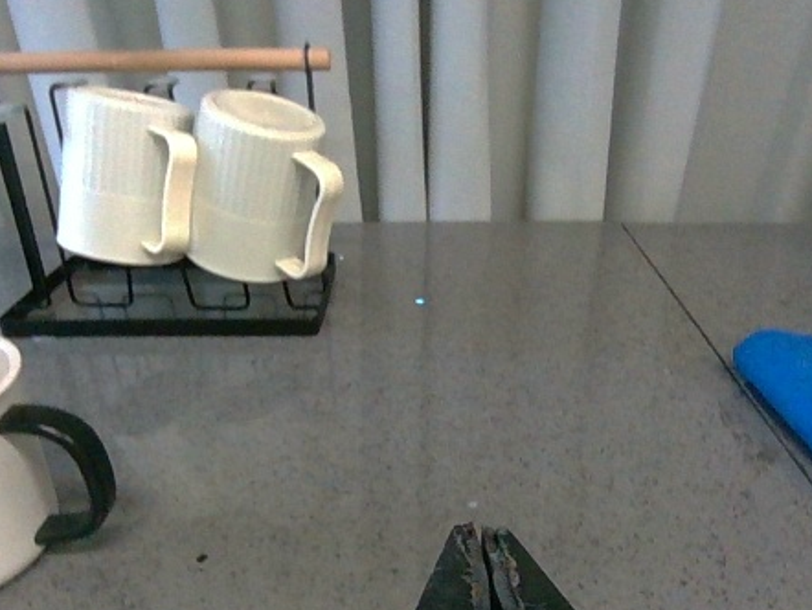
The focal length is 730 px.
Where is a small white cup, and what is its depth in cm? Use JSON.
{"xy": [129, 149], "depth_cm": 43.5}
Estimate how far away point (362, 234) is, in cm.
69.1
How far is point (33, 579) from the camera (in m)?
0.311
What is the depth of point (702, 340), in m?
0.492
